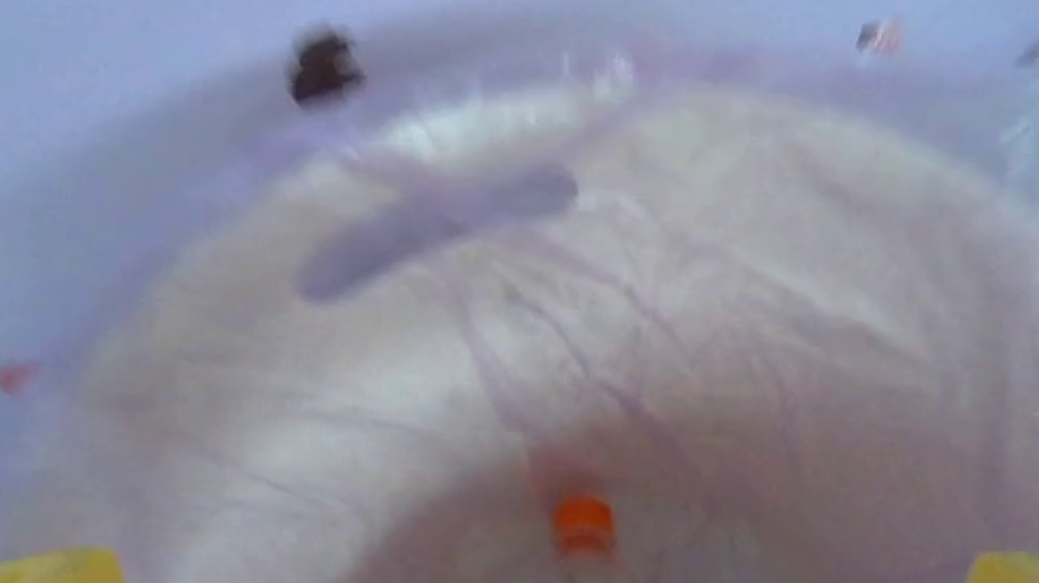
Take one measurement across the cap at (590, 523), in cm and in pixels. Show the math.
Physical size: about 2.9 cm
Endpoints: (554, 523), (612, 523)
Size in pixels = 612 - 554 = 58 px
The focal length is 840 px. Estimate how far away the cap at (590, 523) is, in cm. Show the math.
Depth = focal length * physical size / size in pixels = 840 * 2.9 / 58 = 42.0 cm
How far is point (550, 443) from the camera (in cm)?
38.0
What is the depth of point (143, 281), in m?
0.21
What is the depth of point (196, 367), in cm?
22.9
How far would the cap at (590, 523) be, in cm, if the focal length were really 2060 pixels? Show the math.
Depth = focal length * physical size / size in pixels = 2060 * 2.9 / 58 = 103.0 cm
